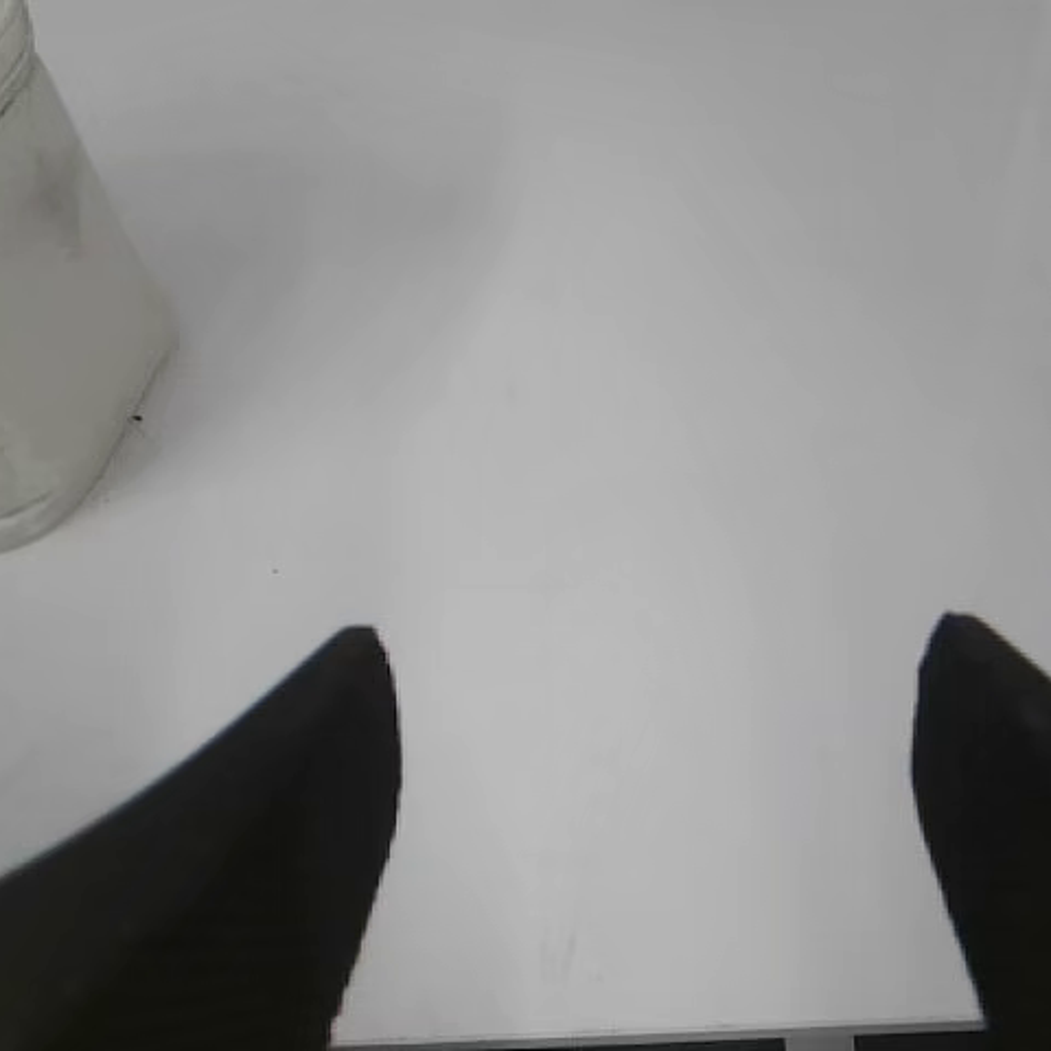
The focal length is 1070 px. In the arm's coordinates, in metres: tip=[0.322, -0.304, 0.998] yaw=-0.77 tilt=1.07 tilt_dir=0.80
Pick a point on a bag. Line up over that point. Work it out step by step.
Bag: at (38, 331)
Going straight down, the gripper lands at: (650, 1038)
Error right in the image: about -0.182 m
Error up in the image: about 0.182 m
Image right, in the arm's axes = (cos(yaw), sin(yaw)) = (cos(-0.77), sin(-0.77)) = (0.718, -0.696)
Image up, in the arm's axes = (-sin(yaw), cos(yaw)) = (0.696, 0.718)
Move = error right * image right + error up * image up = -0.182 * (0.718, -0.696) + 0.182 * (0.696, 0.718) = (-0.004, 0.257) m
Goal = tip + move = (0.322, -0.304) + (-0.004, 0.257) = (0.318, -0.047) m
Distance to move = sqrt((-0.004)^2 + 0.257^2) = 0.257 m
Lined up already (within 0.02 m)? 0.257 >= 0.02, so no
